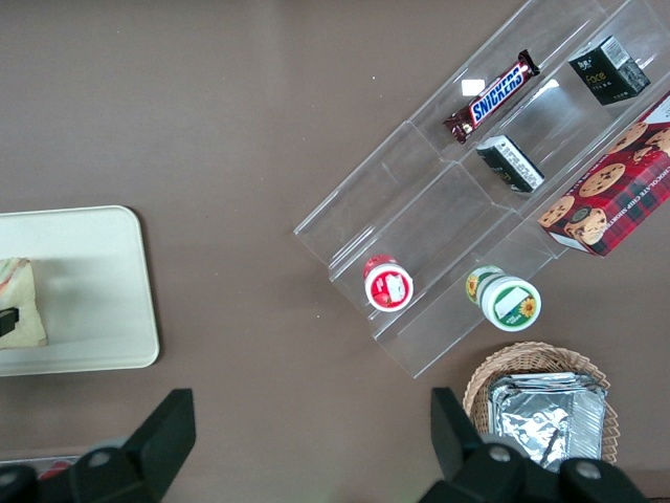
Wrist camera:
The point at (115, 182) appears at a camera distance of 612 mm.
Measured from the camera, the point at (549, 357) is 623 mm away.
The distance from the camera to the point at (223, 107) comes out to 589 mm.
